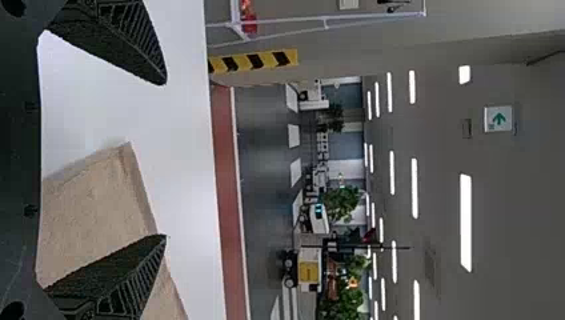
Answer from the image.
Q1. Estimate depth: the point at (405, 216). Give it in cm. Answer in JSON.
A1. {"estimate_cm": 710.1}

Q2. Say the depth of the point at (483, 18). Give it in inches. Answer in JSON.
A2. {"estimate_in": 69.1}

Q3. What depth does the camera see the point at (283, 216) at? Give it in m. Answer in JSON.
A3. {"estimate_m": 5.645}

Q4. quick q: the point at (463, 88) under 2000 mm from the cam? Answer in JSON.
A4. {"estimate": false}

